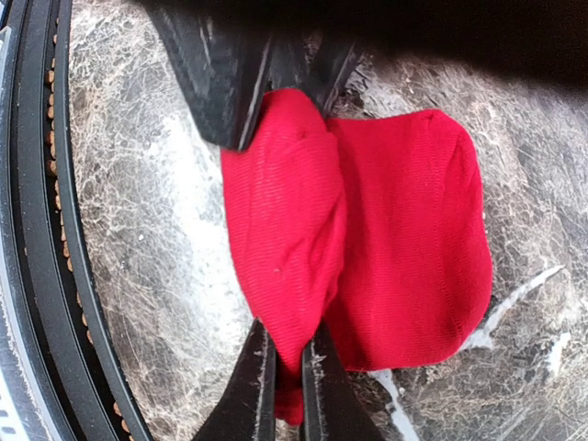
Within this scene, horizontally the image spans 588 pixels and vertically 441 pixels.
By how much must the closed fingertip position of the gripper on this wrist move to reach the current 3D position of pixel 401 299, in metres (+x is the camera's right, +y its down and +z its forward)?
(0.035, -0.006, 0.009)

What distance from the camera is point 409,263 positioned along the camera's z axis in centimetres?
9.1

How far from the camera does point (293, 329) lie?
6.9cm

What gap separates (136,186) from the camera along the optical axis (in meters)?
0.112

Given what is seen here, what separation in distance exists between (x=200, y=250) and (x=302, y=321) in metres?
0.052

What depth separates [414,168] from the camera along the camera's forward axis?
0.302 ft

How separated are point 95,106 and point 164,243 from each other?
7.4 cm

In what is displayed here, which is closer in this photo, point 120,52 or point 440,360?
point 440,360

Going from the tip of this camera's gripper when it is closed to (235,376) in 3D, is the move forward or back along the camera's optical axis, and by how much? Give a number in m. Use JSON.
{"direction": "back", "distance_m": 0.026}

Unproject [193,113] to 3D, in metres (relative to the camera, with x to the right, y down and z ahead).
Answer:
(-0.025, -0.029, 0.080)

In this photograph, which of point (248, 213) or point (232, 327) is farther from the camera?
point (232, 327)

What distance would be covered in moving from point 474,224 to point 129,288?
0.124 m

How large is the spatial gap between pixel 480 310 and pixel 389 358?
0.034 metres

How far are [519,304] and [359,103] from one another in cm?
9.7

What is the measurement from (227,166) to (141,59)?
0.275ft

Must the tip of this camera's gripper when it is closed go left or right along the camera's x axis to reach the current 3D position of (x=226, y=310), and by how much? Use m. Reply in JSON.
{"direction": "left", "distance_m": 0.021}

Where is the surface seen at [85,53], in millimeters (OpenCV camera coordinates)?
(-102, -86, 123)

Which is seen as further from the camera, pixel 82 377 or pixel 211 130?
pixel 82 377

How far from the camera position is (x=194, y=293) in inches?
4.14

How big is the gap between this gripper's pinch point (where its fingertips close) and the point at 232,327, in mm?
30

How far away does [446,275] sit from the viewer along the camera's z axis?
0.090 meters

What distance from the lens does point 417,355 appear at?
8.7 cm

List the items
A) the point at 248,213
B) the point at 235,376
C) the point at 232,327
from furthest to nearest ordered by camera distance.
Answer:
the point at 232,327
the point at 248,213
the point at 235,376

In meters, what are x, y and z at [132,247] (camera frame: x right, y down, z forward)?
(-0.057, 0.010, 0.109)

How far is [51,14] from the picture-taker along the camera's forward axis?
0.441 feet

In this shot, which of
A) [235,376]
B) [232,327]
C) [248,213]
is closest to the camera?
[235,376]

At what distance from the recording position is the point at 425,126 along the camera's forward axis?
9.1 centimetres
